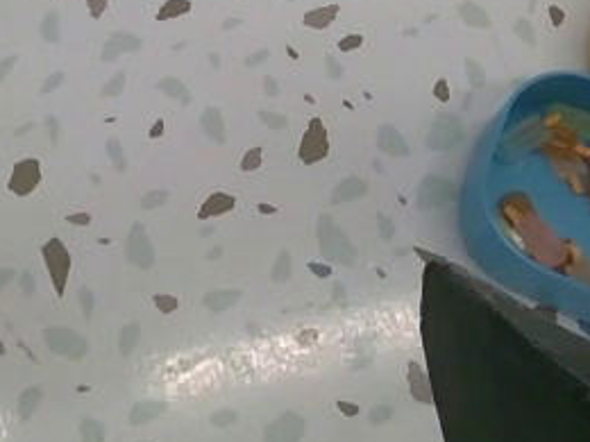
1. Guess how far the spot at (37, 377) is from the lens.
385 mm.
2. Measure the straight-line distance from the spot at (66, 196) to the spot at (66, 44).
80 mm.
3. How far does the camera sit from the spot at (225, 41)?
445 mm.
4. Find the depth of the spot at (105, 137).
420 mm.
